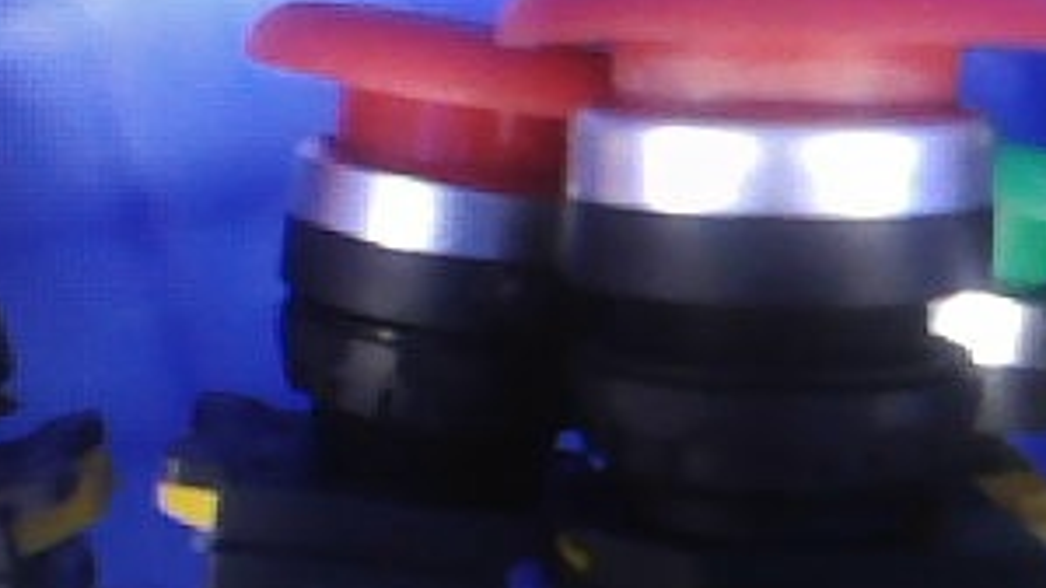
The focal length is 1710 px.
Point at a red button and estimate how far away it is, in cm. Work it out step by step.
Pixel: (449, 106)
Edge pixels: (405, 170), (436, 19)
Size in the image = sqrt((436 - 405)**2 + (170 - 19)**2) = 154 px
Actual size ~ 1.2 cm
Distance = focal length * actual size / size in the image = 1710 * 1.2 / 154 = 13.3 cm
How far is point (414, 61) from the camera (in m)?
0.127
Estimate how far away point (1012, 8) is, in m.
0.106
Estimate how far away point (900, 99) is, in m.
0.109
